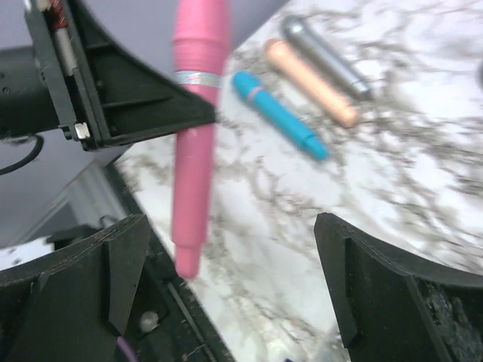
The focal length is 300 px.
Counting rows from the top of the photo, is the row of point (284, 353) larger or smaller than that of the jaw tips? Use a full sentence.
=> The row number is larger for point (284, 353).
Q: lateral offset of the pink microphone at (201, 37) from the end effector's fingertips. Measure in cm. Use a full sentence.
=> Measured sideways from the fingers, the position of the pink microphone at (201, 37) is 2.4 cm to the left.
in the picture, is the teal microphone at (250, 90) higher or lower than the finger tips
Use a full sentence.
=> In the picture, the teal microphone at (250, 90) appears higher than the finger tips.
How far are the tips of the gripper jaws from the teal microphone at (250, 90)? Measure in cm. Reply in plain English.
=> Distance from the fingertips to the teal microphone at (250, 90): 40.9 cm.
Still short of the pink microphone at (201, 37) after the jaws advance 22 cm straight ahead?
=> No.
